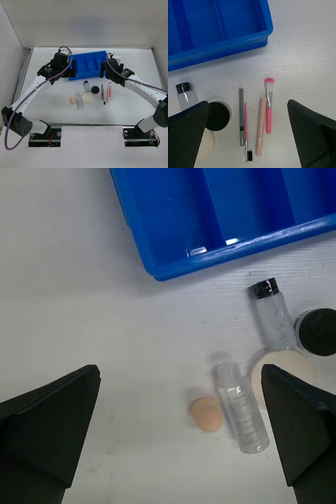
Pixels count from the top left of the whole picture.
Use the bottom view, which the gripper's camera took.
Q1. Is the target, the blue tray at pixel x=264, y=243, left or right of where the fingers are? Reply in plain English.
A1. From the hand's current position, the blue tray at pixel x=264, y=243 is to the right.

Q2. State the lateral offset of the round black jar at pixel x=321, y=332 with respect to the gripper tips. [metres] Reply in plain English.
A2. Relative to the jaws, the side-to-side position of the round black jar at pixel x=321, y=332 is 0.176 m to the right.

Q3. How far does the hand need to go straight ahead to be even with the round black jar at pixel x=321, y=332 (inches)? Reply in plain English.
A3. Depth-wise, along the approach, the round black jar at pixel x=321, y=332 lies in front of the fingers by 5.7 in.

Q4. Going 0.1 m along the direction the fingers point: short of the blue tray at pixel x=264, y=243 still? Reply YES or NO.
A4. YES

